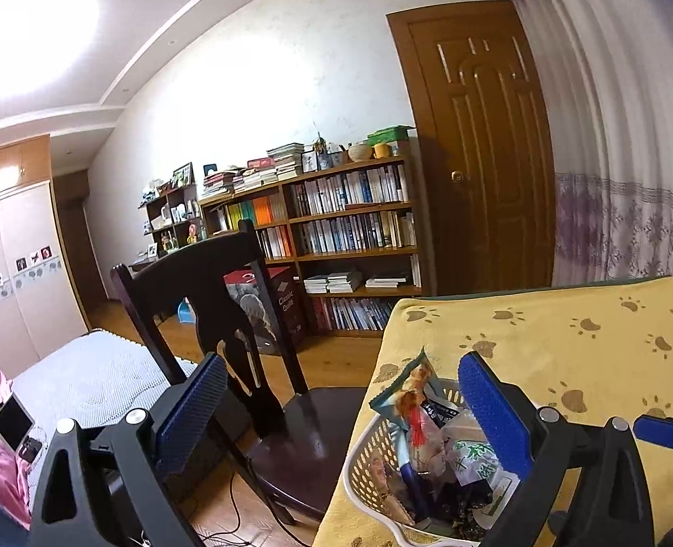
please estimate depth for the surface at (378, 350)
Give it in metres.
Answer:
1.774 metres.
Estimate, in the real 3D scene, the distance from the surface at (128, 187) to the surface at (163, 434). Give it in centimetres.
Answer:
412.5 centimetres.
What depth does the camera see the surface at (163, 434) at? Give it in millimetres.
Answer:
65 millimetres.
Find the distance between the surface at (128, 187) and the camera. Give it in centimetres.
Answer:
296.5 centimetres.
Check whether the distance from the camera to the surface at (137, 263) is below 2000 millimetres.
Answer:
No.
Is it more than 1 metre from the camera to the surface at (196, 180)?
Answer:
Yes.
